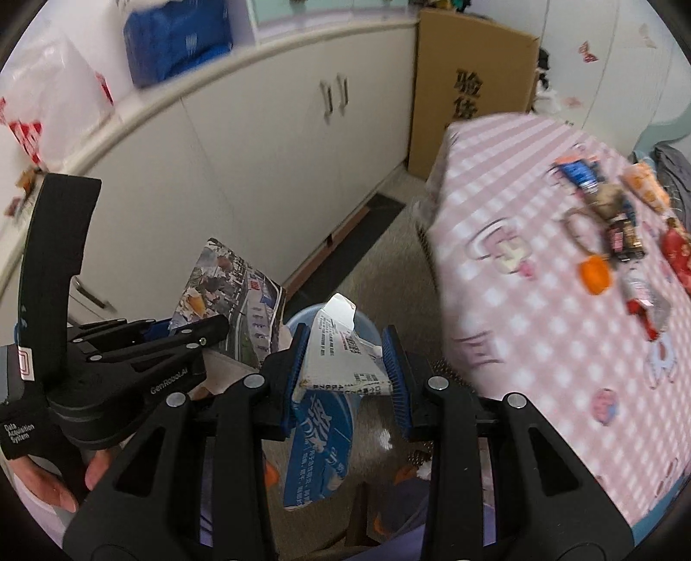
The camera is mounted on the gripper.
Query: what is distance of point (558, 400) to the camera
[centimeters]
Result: About 10.6 centimeters.
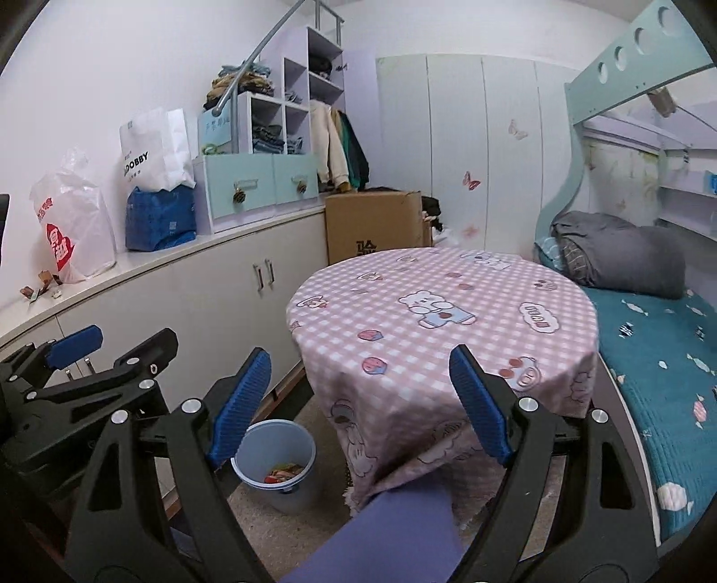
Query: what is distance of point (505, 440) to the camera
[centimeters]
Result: About 6.3 centimeters.
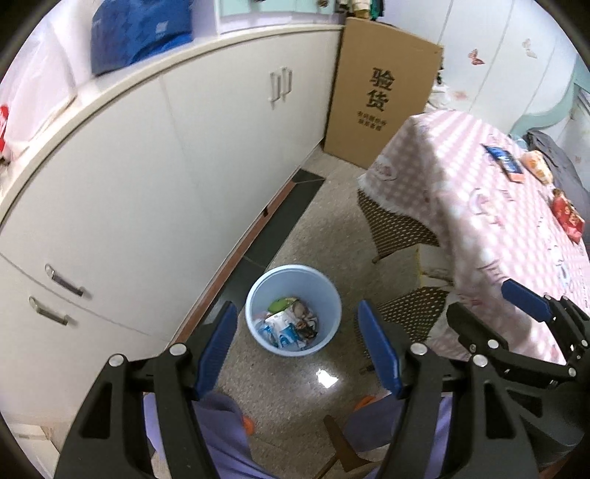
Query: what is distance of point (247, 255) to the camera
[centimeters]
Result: About 92.7 centimeters.
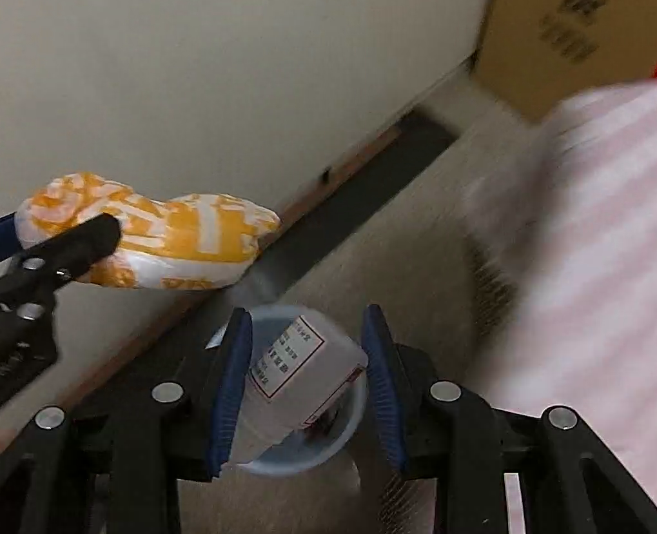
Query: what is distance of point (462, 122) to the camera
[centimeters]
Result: About 101.6 centimeters.
